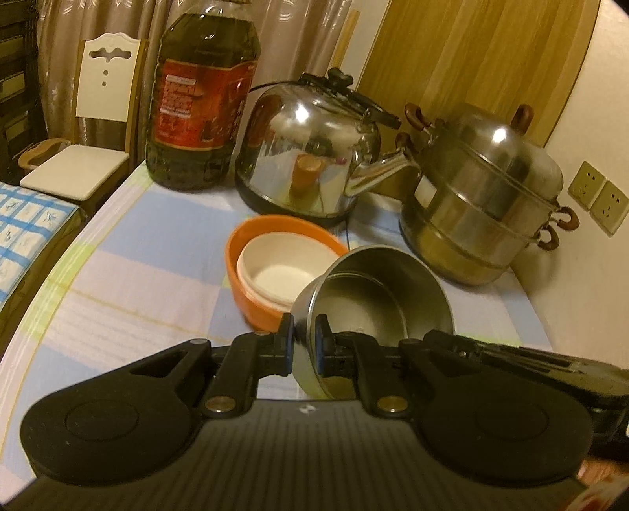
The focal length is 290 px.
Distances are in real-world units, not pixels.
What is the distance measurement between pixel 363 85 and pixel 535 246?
54.6 cm

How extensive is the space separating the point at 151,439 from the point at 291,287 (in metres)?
0.299

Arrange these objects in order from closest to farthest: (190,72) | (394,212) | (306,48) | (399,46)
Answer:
(190,72), (399,46), (394,212), (306,48)

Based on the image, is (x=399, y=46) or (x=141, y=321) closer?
(x=141, y=321)

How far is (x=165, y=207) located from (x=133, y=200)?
56 millimetres

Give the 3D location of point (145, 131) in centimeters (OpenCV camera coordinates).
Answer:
(-86.1, -62.9, 131.0)

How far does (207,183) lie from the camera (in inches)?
18.06

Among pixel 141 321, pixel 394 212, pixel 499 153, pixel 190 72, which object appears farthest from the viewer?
pixel 394 212

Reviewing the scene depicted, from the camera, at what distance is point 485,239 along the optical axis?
40.8cm

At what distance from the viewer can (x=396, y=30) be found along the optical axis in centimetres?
41.7

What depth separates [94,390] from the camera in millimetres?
54

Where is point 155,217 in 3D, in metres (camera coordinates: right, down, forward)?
(-0.219, -0.046, 0.386)

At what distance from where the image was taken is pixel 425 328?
19.3cm

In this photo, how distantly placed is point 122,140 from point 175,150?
128.4 cm

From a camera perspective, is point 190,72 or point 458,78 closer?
point 190,72

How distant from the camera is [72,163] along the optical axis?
0.911 m

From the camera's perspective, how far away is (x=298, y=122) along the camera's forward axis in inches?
15.41

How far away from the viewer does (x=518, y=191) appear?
0.352 m

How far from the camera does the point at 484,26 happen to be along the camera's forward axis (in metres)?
0.380

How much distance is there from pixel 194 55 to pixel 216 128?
12.1cm

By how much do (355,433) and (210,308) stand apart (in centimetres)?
28.8

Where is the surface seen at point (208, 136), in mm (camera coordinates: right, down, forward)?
(-145, -166, 396)

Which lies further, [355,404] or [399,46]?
[399,46]
